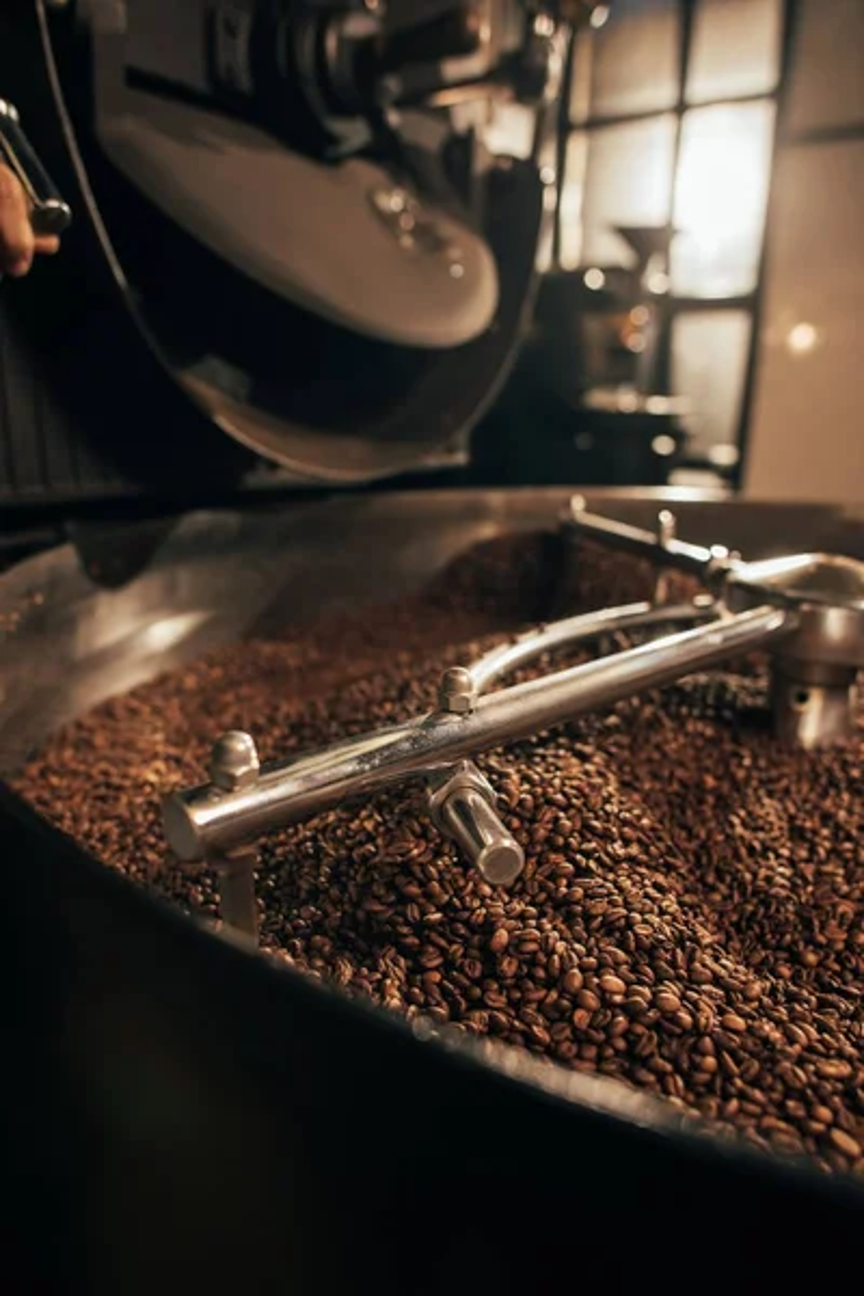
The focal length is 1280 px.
(1) How far into the scene is the metal lever seen at (448,737), counting from the camera? (Unit: inches) Tell me briefly.
Solution: It's about 22.3 inches away.
(2) Let's figure out how wide the metal lever seen at (448,737) is. (Unit: inches) Tell me briefly.
Solution: Approximately 0.8 inches.
(3) Teleop here, how wide is the cylindrical metal fitting seen at (482,837) so I can set the jaws? (Unit: inches) Tell me briefly.
Solution: That'd be about 0.8 inches.
(4) If you stretched a string from the metal lever seen at (448,737) straight to the cylindrical metal fitting seen at (482,837), how long would it be? (Unit: inches) Tell me briefly.
Solution: It's about 2.3 inches.
(5) Compute the depth of the cylindrical metal fitting seen at (482,837) in camera coordinates. (Unit: inches) Tell me briefly.
Solution: The depth is 20.6 inches.
